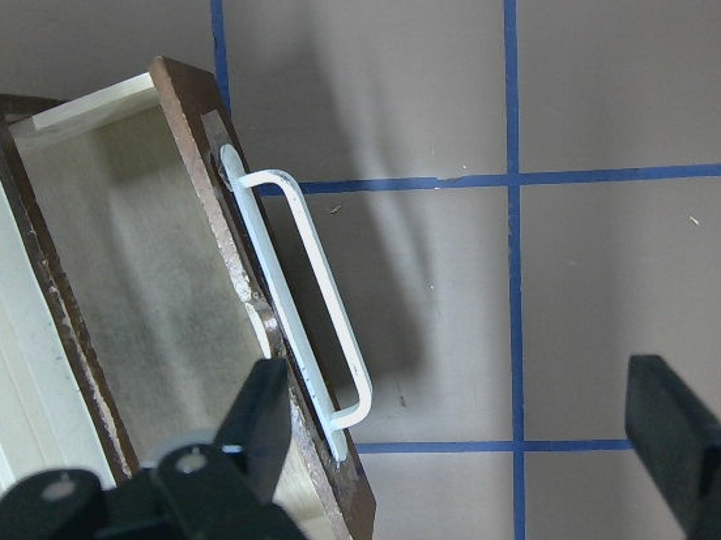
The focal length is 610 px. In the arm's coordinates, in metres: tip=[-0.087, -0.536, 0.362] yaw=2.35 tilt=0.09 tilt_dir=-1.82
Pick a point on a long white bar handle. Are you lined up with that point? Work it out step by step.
Long white bar handle: pixel (335, 420)
Spot straight below the gripper: (458, 218)
Offset right in the picture ≈ -0.077 m
Offset up in the picture ≈ -0.111 m
Picture right, in the arm's axes = (cos(yaw), sin(yaw)) = (cos(2.35), sin(2.35)) = (-0.703, 0.711)
Picture up, in the arm's axes = (-sin(yaw), cos(yaw)) = (-0.711, -0.703)
Move = offset right × picture right + offset up × picture up = -0.077 × (-0.703, 0.711) + (-0.111) × (-0.711, -0.703) = (0.133, 0.023) m
Goal = tip + move = (-0.087, -0.536) + (0.133, 0.023) = (0.046, -0.513) m
Length of the move = √(0.133² + 0.023²) = 0.135 m
Lined up (within 0.02 m)? 0.135 ≥ 0.02, so no
